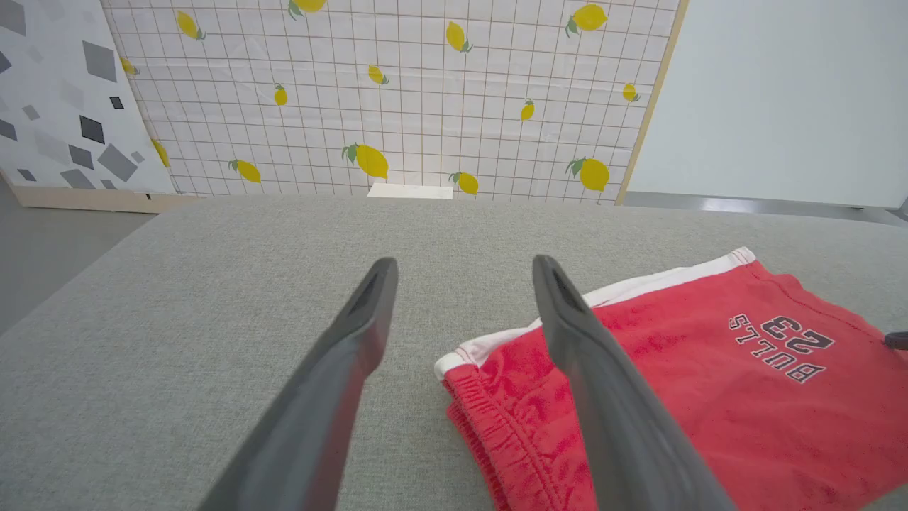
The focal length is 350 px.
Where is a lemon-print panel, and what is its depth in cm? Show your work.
Position in the image: (397, 92)
Edges: (137, 102), (654, 102)
Apparent span = 654 - 137 = 517 px
Actual span ≈ 125.0 cm
Distance from the camera = focal length · actual span / apparent span = 350 · 125.0 / 517 = 84.6 cm
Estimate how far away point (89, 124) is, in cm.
86.1
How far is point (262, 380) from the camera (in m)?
0.211
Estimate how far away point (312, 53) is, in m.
0.768
